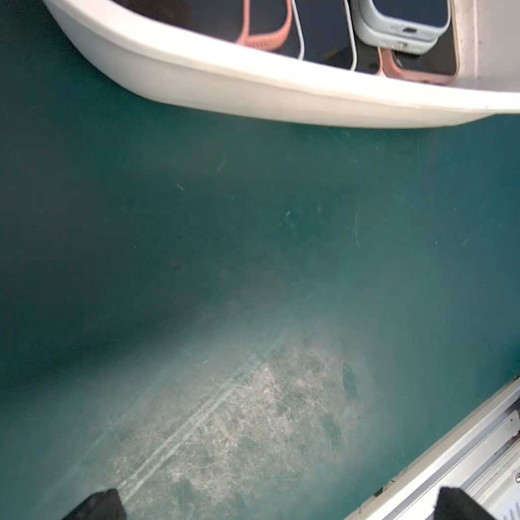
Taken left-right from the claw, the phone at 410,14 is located 90 mm right.
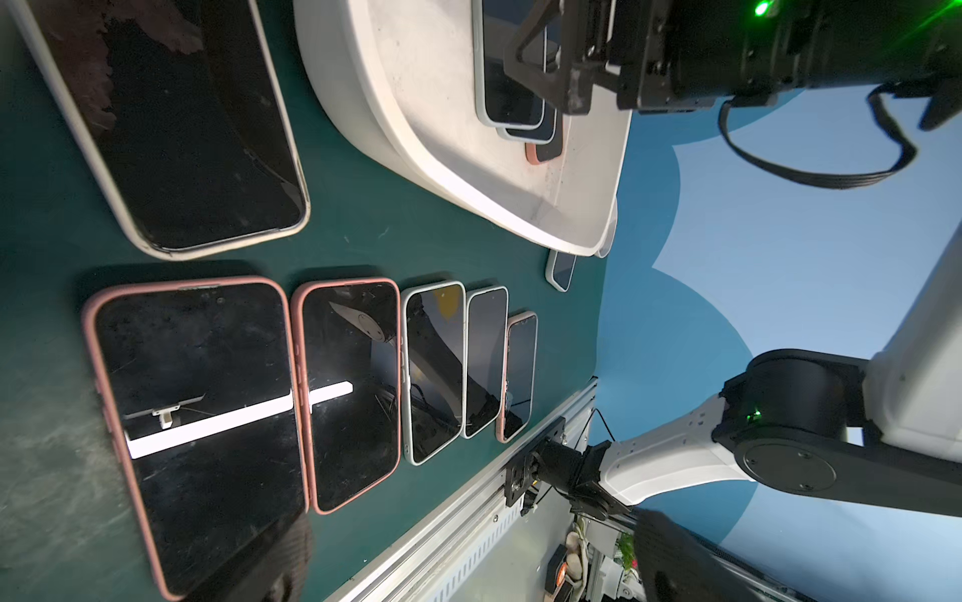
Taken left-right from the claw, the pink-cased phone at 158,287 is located 131 mm left.
